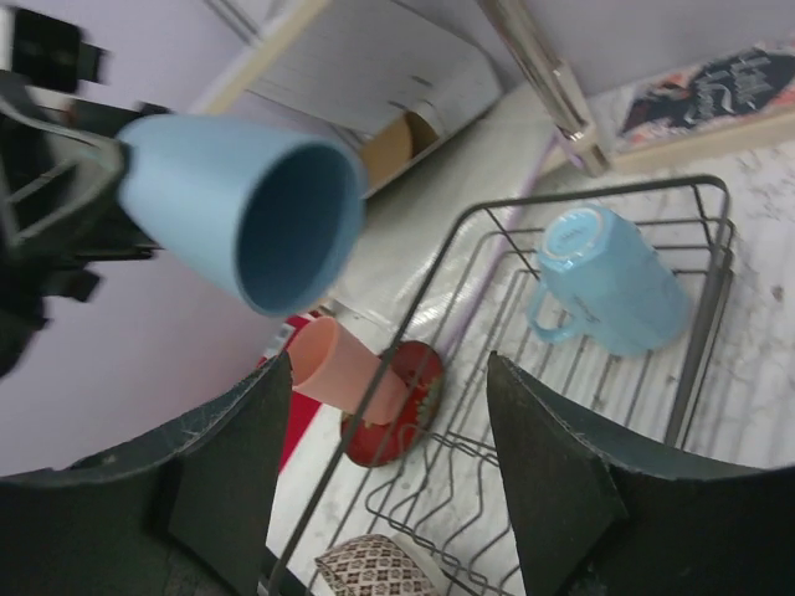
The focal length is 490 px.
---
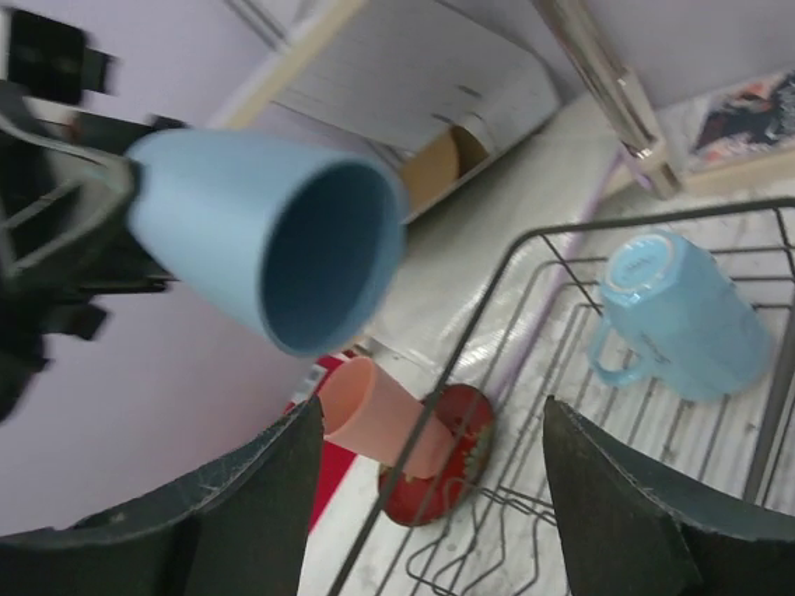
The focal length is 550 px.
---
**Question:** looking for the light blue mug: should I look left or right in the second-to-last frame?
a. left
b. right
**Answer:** b. right

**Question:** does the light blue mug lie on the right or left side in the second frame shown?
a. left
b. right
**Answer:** b. right

